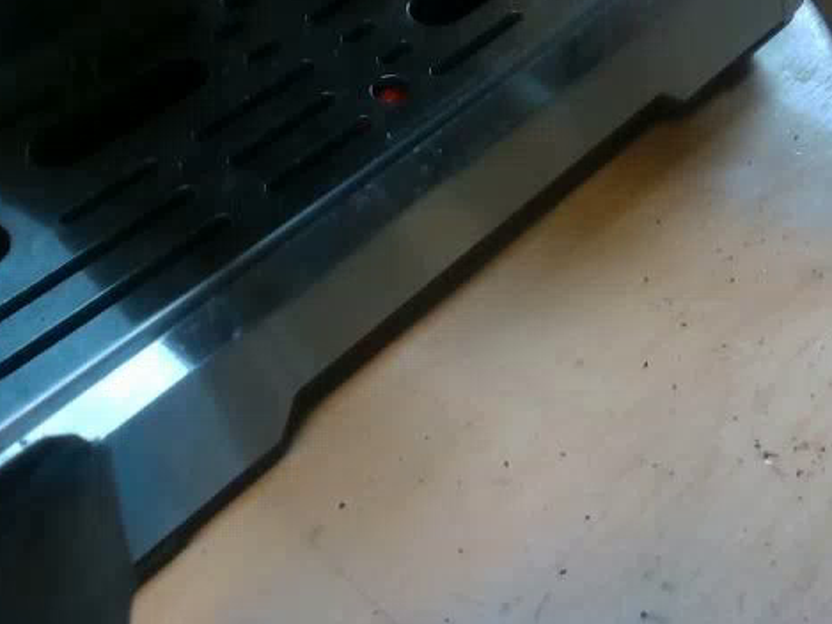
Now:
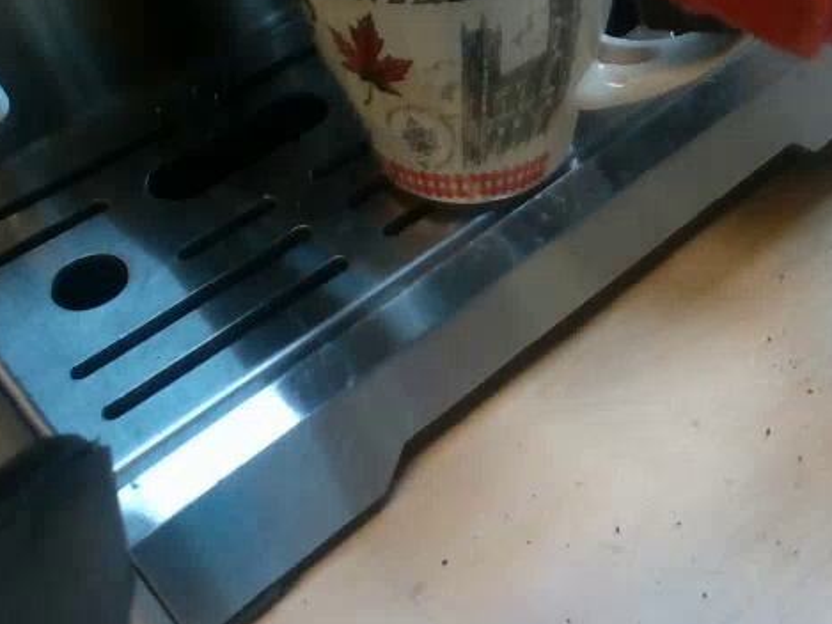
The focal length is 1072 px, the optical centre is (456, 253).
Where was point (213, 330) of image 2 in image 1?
[99, 289]
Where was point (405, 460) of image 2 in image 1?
[301, 408]
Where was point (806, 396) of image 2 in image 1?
[680, 329]
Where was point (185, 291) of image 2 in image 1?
[69, 253]
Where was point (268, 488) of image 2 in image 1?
[160, 438]
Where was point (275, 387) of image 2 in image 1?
[163, 341]
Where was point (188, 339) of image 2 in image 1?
[74, 299]
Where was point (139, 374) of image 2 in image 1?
[25, 335]
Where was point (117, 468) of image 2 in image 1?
[6, 426]
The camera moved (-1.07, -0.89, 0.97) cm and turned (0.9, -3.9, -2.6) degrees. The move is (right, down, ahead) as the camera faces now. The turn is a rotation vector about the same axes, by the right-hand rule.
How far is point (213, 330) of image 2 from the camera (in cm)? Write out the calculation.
In image 1: (99, 289)
Lens distortion: small
Corrected for the turn = (99, 289) rotated by (-0.9, 3.9, 2.6) degrees = (177, 291)
Parallax in y = 291 - 330 = -39 px
Pixels from centre = 291 - 253 = 38 px
Depth = (focal length * move down - pixels from centre * move ahead) / parallax = (1072 * (-0.89) - 38 * 0.97) / (-39) = (-954.08 - 36.86) / (-39) = -990.94 / (-39) = 25.4 cm
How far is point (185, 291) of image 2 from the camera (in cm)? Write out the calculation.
In image 1: (69, 253)
Lens distortion: small
Corrected for the turn = (69, 253) rotated by (-0.9, 3.9, 2.6) degrees = (150, 254)
Parallax in y = 254 - 291 = -37 px
Pixels from centre = 254 - 253 = 1 px
Depth = (focal length * move down - pixels from centre * move ahead) / parallax = (1072 * (-0.89) - 1 * 0.97) / (-37) = (-954.08 - 0.97) / (-37) = -955.05 / (-37) = 25.8 cm
